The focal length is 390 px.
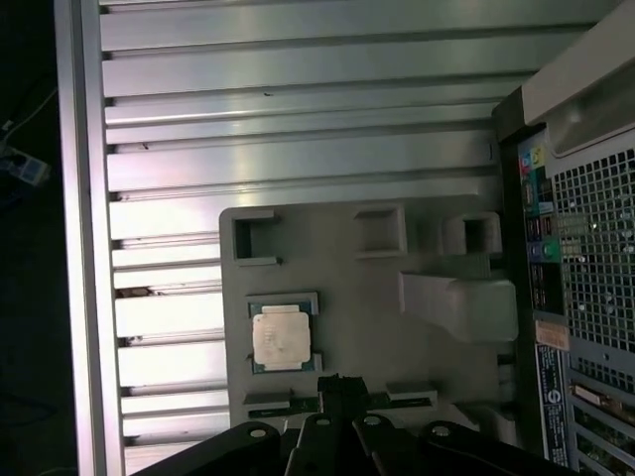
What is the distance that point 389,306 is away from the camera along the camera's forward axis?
1.035 ft

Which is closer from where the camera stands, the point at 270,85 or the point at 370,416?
the point at 370,416

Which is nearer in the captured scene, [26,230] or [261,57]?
[261,57]

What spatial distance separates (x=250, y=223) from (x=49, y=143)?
1.121m

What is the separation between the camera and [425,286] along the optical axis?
0.818 feet

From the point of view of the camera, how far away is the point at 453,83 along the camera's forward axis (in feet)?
1.088

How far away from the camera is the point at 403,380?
0.314 m

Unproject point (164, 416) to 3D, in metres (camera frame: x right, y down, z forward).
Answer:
(-0.124, 0.140, 0.315)

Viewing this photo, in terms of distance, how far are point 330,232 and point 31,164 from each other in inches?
45.02

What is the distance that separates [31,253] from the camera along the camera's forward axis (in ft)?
3.642

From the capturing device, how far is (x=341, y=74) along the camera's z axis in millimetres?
328

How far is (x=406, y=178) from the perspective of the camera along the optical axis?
1.072 ft

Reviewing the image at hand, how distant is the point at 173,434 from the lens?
12.42 inches

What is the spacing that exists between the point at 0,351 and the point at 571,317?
1.386 metres

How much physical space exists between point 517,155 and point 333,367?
0.733ft

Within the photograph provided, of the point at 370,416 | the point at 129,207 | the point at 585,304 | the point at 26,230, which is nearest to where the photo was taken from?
the point at 370,416

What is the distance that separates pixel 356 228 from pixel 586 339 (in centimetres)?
17.3

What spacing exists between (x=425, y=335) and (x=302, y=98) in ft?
0.721

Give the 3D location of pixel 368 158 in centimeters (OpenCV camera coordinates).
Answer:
(4.3, -7.0, 32.6)

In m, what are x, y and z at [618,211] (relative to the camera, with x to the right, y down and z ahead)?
(0.168, -0.017, 0.216)

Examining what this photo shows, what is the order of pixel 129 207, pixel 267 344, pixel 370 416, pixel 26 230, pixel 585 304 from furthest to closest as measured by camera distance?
1. pixel 26 230
2. pixel 129 207
3. pixel 267 344
4. pixel 585 304
5. pixel 370 416

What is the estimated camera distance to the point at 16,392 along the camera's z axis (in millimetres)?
1103
